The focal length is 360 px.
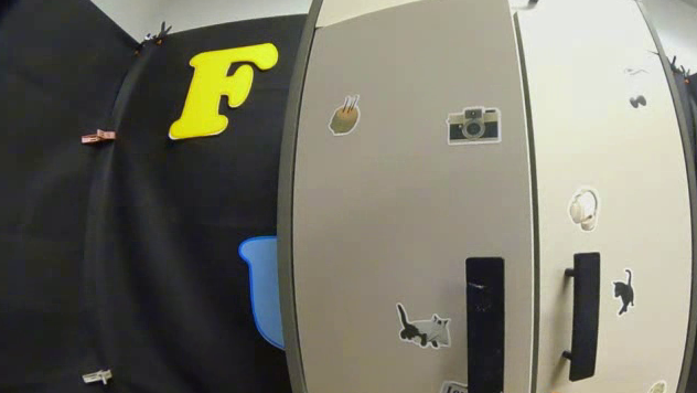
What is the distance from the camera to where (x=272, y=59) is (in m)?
0.937

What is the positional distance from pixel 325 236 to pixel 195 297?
599 millimetres

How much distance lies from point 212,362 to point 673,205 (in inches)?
39.07

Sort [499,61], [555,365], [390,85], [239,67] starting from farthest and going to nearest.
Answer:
1. [239,67]
2. [390,85]
3. [499,61]
4. [555,365]

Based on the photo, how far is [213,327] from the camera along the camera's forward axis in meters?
0.780

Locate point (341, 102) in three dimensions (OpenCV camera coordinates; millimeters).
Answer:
(-13, -126, 408)

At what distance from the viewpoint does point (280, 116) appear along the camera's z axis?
2.935 feet

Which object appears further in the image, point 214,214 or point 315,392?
point 214,214

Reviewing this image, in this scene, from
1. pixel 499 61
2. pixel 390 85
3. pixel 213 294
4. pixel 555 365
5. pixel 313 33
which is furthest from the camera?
pixel 213 294

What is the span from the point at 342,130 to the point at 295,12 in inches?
33.79

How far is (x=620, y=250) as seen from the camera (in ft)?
0.915

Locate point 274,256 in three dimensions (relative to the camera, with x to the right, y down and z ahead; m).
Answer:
(-0.181, 0.154, 0.816)

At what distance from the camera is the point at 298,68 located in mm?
462

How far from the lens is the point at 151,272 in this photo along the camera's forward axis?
0.807 m

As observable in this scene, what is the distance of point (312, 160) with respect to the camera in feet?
1.346

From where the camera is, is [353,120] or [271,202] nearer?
[353,120]

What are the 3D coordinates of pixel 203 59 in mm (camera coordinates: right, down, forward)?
(-476, -479, 955)

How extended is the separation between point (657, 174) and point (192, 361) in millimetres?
1035

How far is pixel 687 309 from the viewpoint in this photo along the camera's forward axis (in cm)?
25.4

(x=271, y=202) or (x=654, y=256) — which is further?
(x=271, y=202)

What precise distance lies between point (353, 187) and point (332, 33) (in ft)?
0.862

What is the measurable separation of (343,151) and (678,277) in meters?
0.434

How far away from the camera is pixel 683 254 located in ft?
0.883
